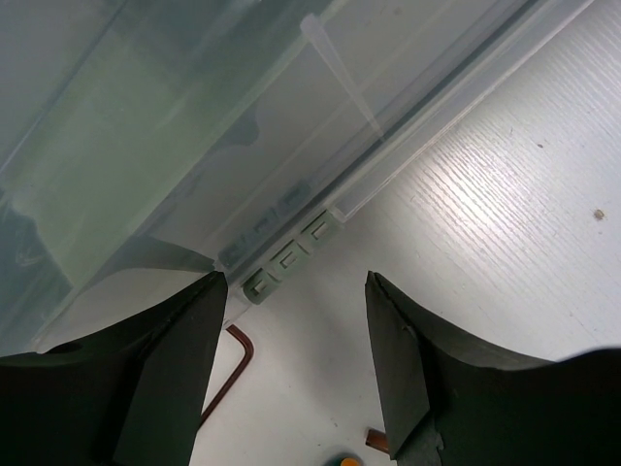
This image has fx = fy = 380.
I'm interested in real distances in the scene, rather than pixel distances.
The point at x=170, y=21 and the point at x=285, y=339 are 8.8 inches apart.
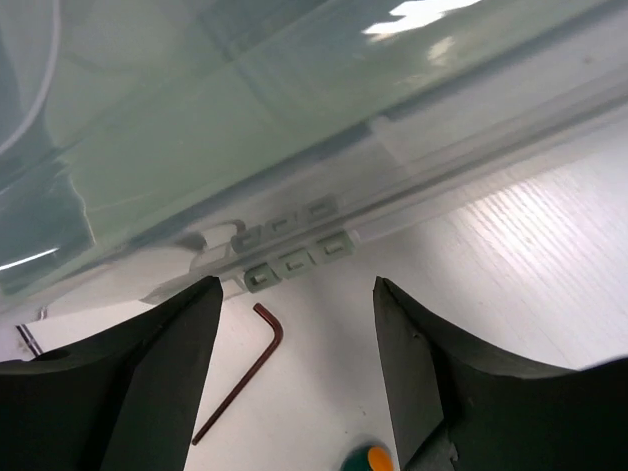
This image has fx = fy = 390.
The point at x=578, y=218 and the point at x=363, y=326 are 6.1 inches apart.
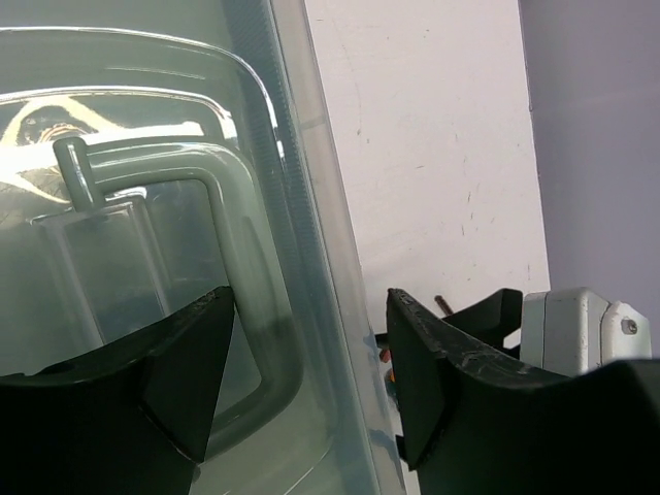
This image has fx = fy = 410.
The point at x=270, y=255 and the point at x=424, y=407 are 3.5 inches apart.
